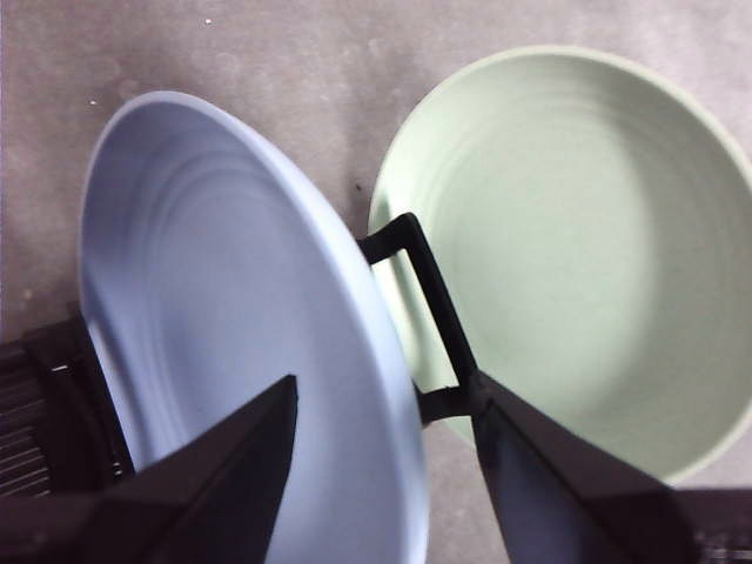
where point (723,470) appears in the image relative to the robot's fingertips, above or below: below
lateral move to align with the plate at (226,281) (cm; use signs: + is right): -5.9
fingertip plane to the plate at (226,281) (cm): 7.2
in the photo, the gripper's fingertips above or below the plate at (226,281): below
